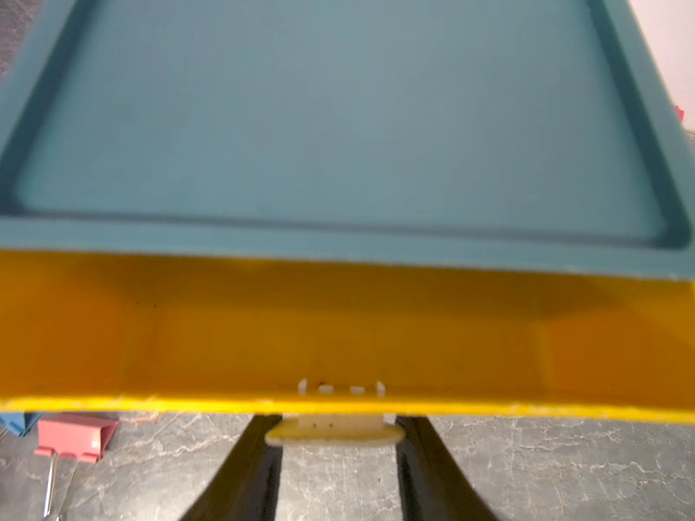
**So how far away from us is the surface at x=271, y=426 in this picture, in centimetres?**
Roughly 8.1 cm

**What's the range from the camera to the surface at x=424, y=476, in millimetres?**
Roughly 63 mm

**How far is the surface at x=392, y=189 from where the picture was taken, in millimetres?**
Roughly 68 mm

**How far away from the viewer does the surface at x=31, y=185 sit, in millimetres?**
Roughly 61 mm

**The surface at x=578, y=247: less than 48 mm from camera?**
No

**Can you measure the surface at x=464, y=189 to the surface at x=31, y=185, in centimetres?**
Roughly 9.8 cm

